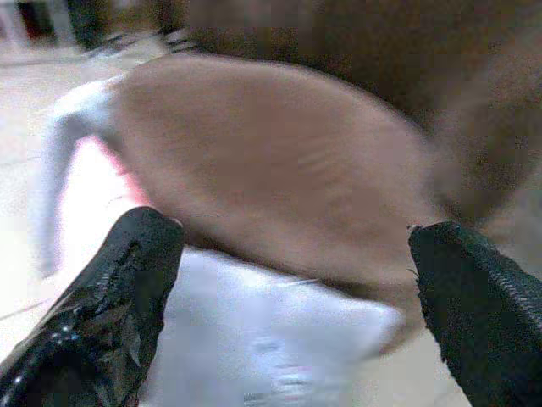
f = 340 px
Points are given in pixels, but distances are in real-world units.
Pixel <235, 139> and pixel <445, 291> are 41.0cm apart.
The 3D distance between pixel <482, 160> and pixel <254, 215> comes to 27.3cm.
Straight-line distance, pixel <64, 171> to pixel <365, 242>: 52.0cm.
Pixel <220, 209> lies at roughly 39.5cm from the camera.
